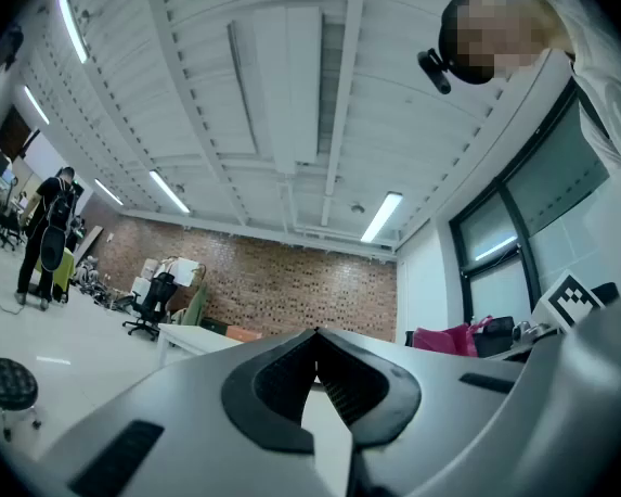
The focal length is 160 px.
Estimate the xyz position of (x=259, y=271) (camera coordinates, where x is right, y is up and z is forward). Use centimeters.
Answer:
(-99.5, -45.7, 310.8)

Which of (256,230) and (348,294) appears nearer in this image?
(348,294)

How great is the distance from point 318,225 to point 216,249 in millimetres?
2260

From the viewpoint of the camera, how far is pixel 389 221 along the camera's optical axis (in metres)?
2.822

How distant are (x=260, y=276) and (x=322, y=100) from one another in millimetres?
2890

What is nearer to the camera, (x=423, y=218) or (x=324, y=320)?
(x=423, y=218)

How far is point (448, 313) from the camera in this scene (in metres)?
1.520

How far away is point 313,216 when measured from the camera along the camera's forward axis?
3097 mm

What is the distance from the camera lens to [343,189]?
237.1 centimetres

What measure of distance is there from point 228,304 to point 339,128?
3.238 metres

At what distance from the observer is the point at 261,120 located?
1371 mm

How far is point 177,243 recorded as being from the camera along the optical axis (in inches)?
131.27

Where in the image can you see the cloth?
(448,339)

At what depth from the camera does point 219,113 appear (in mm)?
1501

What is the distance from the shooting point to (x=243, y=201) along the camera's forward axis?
10.088 ft

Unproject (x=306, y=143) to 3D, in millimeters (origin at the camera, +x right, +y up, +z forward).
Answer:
(-45, 1060, 1490)

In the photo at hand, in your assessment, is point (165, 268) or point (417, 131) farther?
point (165, 268)

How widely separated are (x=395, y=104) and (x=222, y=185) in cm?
267.0
